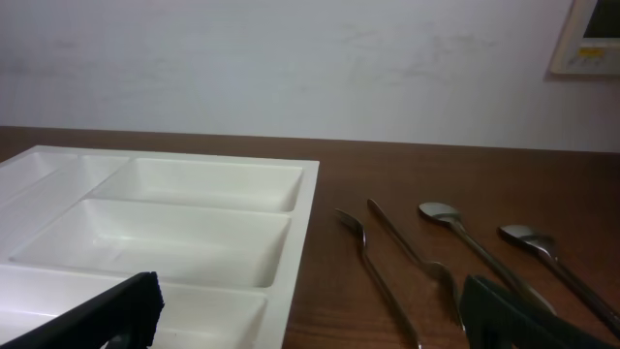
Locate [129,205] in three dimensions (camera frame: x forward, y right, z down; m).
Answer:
(0.351, -0.200, 0.036)

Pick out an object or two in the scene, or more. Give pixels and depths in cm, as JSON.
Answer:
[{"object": "plain white wall", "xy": [290, 67], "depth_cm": 55.6}, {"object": "fork", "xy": [373, 267], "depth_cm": 32.7}, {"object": "pale framed panel", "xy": [591, 39], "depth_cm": 46.3}, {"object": "spoon", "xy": [444, 212], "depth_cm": 40.4}, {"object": "dark wooden table", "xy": [465, 184], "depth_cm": 47.4}, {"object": "white container", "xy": [301, 209], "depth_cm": 33.0}]

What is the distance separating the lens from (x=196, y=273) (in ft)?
1.049

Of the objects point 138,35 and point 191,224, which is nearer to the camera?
point 191,224

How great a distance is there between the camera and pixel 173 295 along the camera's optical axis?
248 millimetres

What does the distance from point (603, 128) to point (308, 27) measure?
0.538m

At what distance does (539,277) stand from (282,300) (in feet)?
0.883

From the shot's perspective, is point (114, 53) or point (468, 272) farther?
point (114, 53)

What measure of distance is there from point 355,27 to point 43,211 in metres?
0.513

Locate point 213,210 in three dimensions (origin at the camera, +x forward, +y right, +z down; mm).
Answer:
(339, -101, 41)

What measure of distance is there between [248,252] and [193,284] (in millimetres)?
104

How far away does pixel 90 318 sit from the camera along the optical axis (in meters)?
0.067

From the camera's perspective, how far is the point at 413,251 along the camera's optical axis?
34.6 centimetres

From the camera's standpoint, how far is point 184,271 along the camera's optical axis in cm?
32.0

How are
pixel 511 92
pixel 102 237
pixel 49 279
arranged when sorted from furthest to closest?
pixel 511 92 > pixel 102 237 > pixel 49 279

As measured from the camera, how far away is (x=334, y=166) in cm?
52.6

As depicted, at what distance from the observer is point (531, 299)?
292mm

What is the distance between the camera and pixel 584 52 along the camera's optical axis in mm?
473
